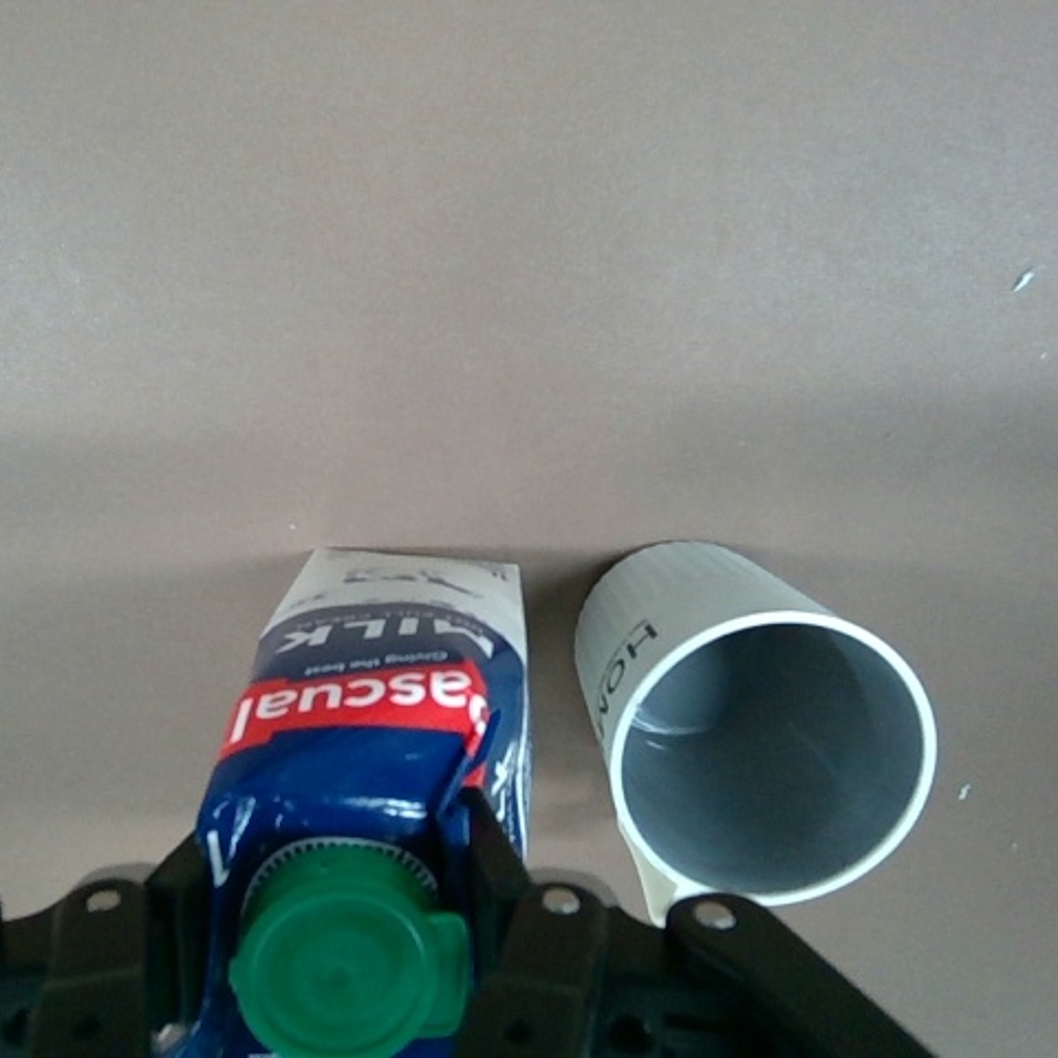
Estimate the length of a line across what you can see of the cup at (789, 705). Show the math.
Actual size ≈ 7.8 cm
Opposite edges: (604, 758), (914, 671)
Apparent size = sqrt((914 - 604)^2 + (758 - 671)^2) = 322 px
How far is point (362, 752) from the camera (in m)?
0.141
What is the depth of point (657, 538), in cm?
30.4
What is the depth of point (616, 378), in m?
0.292
